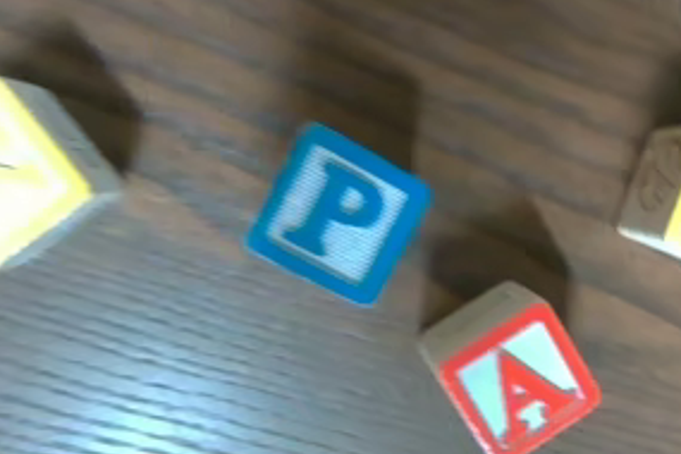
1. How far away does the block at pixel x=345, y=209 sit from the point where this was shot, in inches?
It's roughly 6.5 inches from the lens.
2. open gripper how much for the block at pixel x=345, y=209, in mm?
Just about 31 millimeters.
